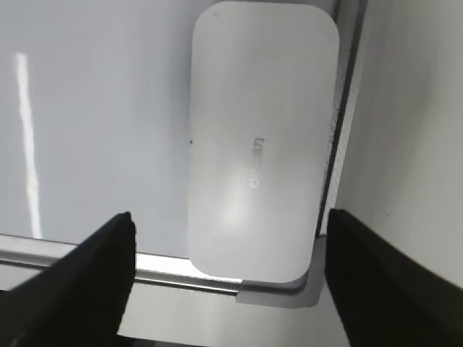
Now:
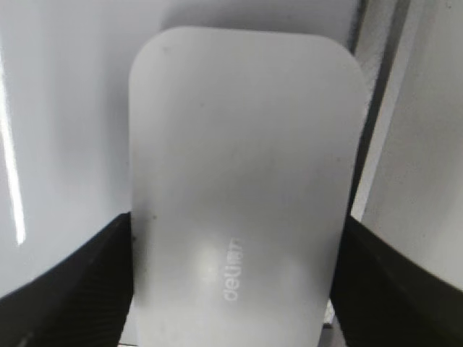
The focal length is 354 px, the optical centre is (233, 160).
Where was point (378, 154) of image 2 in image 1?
[359, 104]
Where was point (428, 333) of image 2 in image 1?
on the gripper
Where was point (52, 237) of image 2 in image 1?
[113, 170]
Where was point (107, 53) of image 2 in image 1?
[163, 26]
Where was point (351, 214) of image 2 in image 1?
[340, 149]
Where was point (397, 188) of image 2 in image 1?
[375, 131]
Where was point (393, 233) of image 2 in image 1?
[374, 169]
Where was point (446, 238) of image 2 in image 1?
[416, 173]
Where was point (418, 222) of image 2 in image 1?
[393, 159]
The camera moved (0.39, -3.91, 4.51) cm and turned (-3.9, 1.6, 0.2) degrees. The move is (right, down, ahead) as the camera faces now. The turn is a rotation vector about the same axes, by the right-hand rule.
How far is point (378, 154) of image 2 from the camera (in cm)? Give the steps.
In image 1: (359, 104)
Lens distortion: small
With the camera's turn undone = (359, 104) rotated by (3.9, -1.6, -0.2) degrees = (349, 79)
Parallax in y = 79 - 154 = -75 px
Pixels from centre = 79 - 160 = -81 px
Depth = (focal length * move down - pixels from centre * move ahead) / parallax = (354 * (-3.91) - (-81) * 4.51) / (-75) = (-1384.14 - (-365.31)) / (-75) = -1018.83 / (-75) = 13.6 cm
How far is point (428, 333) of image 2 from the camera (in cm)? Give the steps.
In image 1: it moves with the camera, so can't triangulate
Depth ~ 6.3 cm
